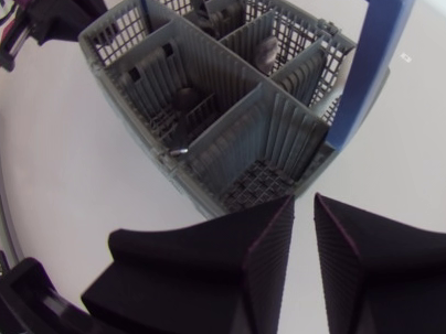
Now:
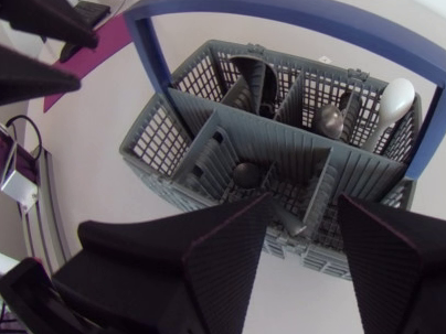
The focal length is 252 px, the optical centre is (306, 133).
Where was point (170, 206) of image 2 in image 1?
[98, 149]
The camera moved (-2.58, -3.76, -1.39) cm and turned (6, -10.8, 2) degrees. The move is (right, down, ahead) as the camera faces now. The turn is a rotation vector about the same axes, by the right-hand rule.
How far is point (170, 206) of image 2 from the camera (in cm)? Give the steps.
Same point in image 1: (98, 149)
Lens distortion: too large to triangulate
Estimated depth: about 25.7 cm
